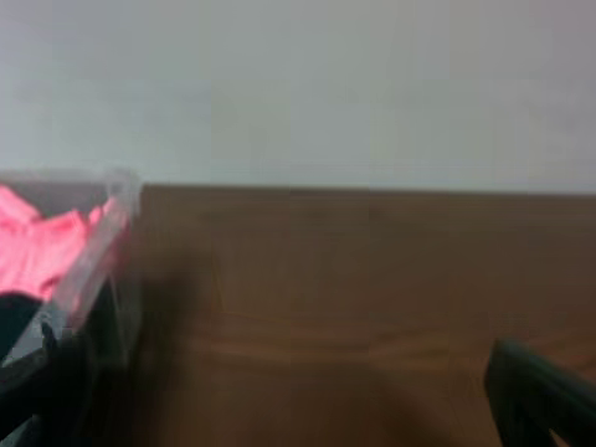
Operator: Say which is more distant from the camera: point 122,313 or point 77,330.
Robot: It would be point 122,313.
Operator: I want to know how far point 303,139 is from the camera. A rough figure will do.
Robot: Its depth is about 59 cm.
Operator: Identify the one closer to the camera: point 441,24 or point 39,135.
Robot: That would be point 441,24.
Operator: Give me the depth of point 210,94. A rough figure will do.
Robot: Close to 57 cm.
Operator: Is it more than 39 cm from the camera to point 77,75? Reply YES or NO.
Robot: YES
